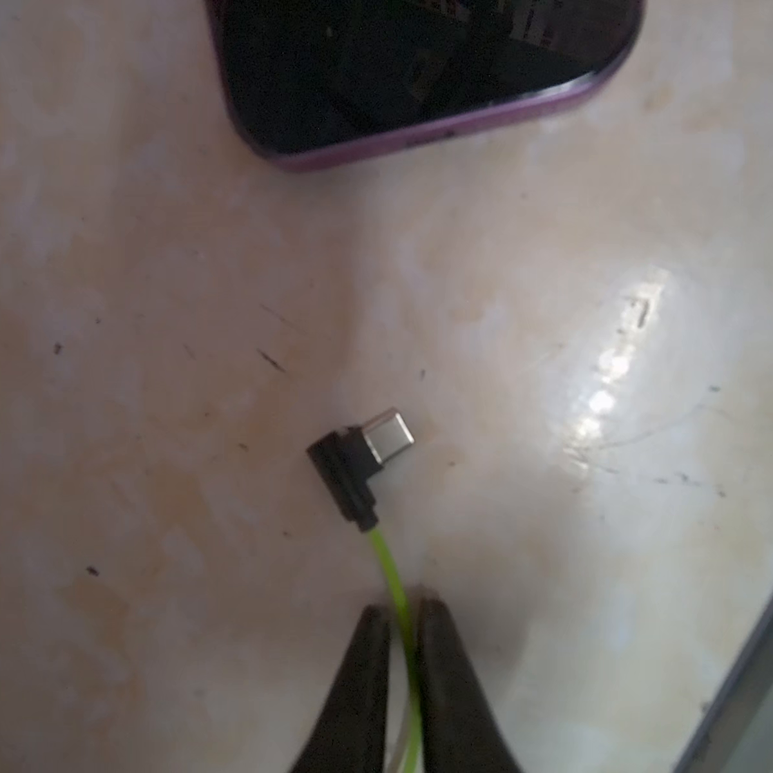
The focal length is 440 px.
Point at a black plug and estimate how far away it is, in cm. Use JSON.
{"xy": [348, 455], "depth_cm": 8.9}
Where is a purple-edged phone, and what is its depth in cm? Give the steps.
Position in the image: (352, 78)
Edge pixels: (225, 85), (600, 85)
Size in the image = 600 - 225 = 375 px
Physical size ~ 6.5 cm
Distance from the camera = focal length * physical size / size in the image = 440 * 6.5 / 375 = 7.6 cm
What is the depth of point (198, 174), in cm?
8.7
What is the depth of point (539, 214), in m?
0.079
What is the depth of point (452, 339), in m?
0.085
